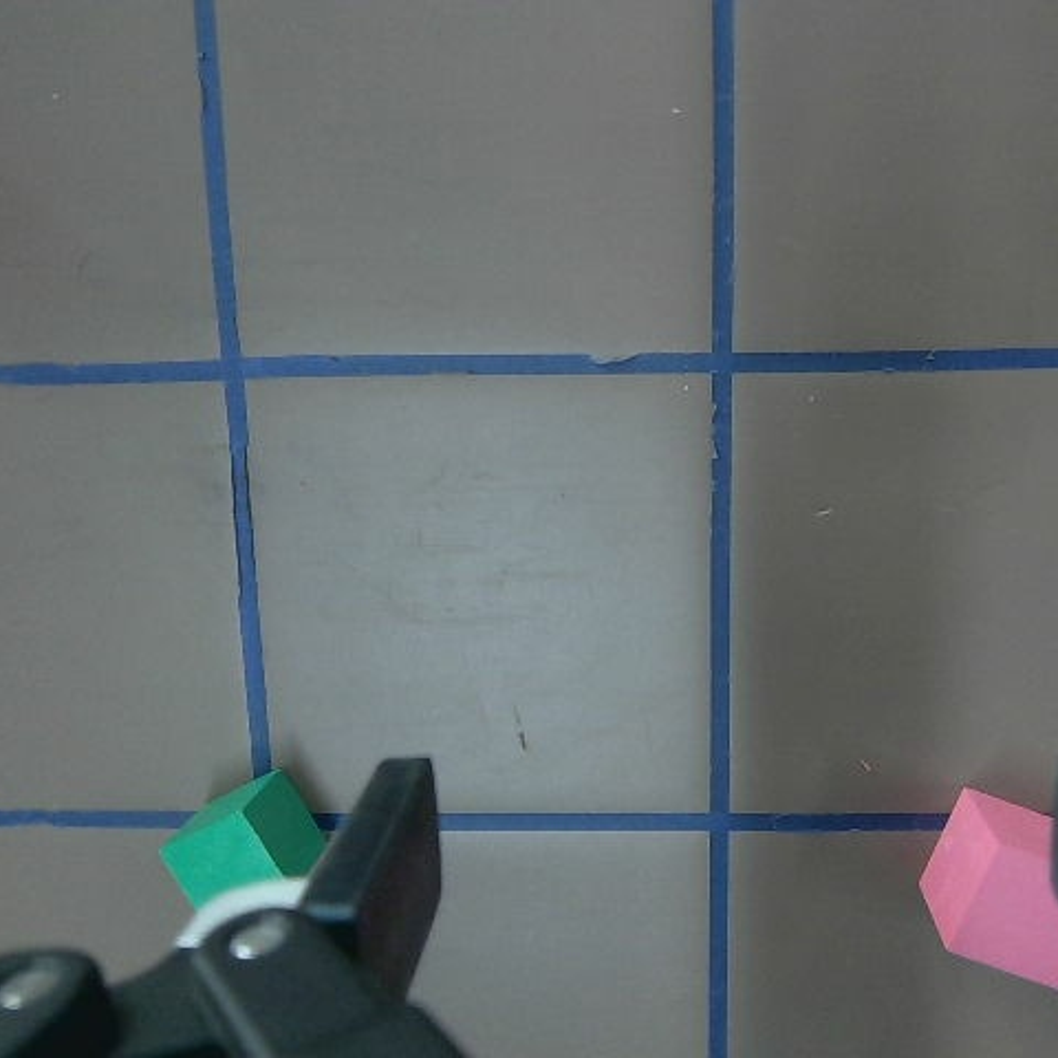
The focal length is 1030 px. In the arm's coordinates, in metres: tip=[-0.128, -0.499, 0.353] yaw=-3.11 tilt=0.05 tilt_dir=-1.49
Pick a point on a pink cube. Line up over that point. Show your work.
Pink cube: at (988, 887)
Spot straight below the gripper: (712, 494)
Gap right in the image ≈ 0.123 m
Gap up in the image ≈ -0.175 m
Image right, in the arm's axes = (cos(yaw), sin(yaw)) = (cos(-3.11), sin(-3.11)) = (-1.000, -0.032)
Image up, in the arm's axes = (-sin(yaw), cos(yaw)) = (0.032, -1.000)
Move = gap right × image right + gap up × image up = 0.123 × (-1.000, -0.032) + (-0.175) × (0.032, -1.000) = (-0.129, 0.171) m
Goal = tip + move = (-0.128, -0.499) + (-0.129, 0.171) = (-0.257, -0.328) m
Length of the move = √((-0.129)² + 0.171²) = 0.214 m
Lined up before moving (within 0.02 m)? 0.214 ≥ 0.02, so no
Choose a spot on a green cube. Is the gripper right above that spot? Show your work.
Green cube: at (258, 836)
Spot straight below the gripper: (712, 494)
Gap right in the image ≈ -0.216 m
Gap up in the image ≈ -0.152 m
Image right, in the arm's axes = (cos(yaw), sin(yaw)) = (cos(-3.11), sin(-3.11)) = (-1.000, -0.032)
Image up, in the arm's axes = (-sin(yaw), cos(yaw)) = (0.032, -1.000)
Move = gap right × image right + gap up × image up = -0.216 × (-1.000, -0.032) + (-0.152) × (0.032, -1.000) = (0.211, 0.159) m
Goal = tip + move = (-0.128, -0.499) + (0.211, 0.159) = (0.083, -0.340) m
Length of the move = √(0.211² + 0.159²) = 0.264 m
Lined up (within 0.02 m)? 0.264 ≥ 0.02, so no
